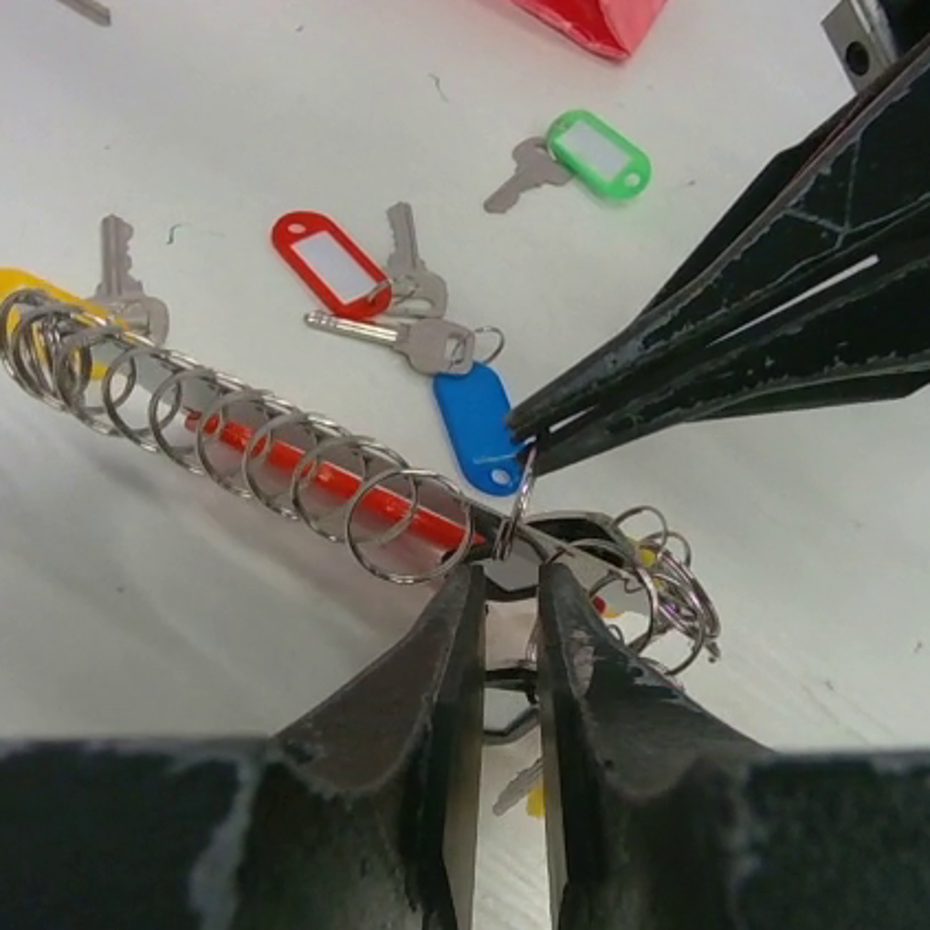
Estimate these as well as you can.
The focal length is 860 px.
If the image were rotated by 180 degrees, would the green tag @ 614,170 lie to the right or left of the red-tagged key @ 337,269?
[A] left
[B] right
A
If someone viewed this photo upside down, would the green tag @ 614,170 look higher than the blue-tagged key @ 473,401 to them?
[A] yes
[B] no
B
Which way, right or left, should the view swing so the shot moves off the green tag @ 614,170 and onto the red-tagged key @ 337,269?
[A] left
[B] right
A
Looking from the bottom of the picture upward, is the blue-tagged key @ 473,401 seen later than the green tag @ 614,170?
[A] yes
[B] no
B
